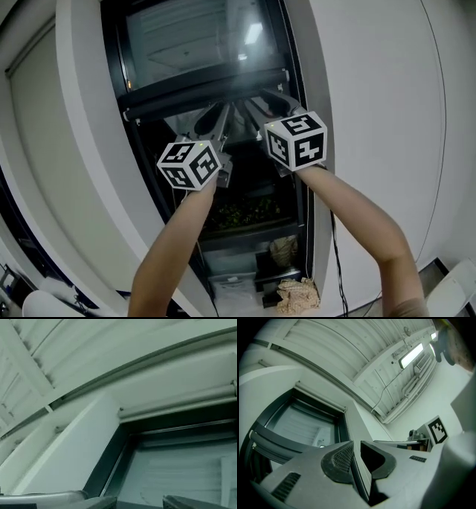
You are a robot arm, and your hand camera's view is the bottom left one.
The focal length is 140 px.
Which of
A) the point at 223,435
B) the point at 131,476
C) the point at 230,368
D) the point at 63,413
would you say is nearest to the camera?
the point at 230,368

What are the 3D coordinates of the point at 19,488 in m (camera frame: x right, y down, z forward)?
(-0.402, 0.276, 0.455)

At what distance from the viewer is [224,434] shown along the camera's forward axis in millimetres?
710

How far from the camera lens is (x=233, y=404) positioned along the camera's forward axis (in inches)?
23.17

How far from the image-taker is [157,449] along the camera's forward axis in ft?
3.183

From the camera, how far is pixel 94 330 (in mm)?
1078

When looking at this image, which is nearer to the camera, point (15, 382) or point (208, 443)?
point (208, 443)

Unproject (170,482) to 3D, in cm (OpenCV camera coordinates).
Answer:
(29.8, 40.4, 72.2)

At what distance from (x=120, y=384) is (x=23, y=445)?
1102 millimetres

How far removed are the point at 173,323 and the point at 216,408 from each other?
627mm

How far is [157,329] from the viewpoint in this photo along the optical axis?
2.910ft

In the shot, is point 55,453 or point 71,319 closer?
point 55,453

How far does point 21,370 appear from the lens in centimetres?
145.1

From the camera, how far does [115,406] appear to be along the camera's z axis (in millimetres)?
994

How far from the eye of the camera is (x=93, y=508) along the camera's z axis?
0.256 feet

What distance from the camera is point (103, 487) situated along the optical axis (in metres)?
0.733

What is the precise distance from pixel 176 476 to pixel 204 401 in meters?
0.465

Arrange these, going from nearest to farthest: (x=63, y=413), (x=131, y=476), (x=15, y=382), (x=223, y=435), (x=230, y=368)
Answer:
(x=230, y=368) < (x=223, y=435) < (x=131, y=476) < (x=63, y=413) < (x=15, y=382)

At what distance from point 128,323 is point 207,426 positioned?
2.953 ft

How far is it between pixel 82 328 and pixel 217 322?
1.007 meters

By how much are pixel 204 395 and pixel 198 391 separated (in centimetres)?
4.3

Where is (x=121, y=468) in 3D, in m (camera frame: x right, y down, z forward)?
(0.013, 0.365, 0.888)

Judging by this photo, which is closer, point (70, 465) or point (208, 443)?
point (70, 465)
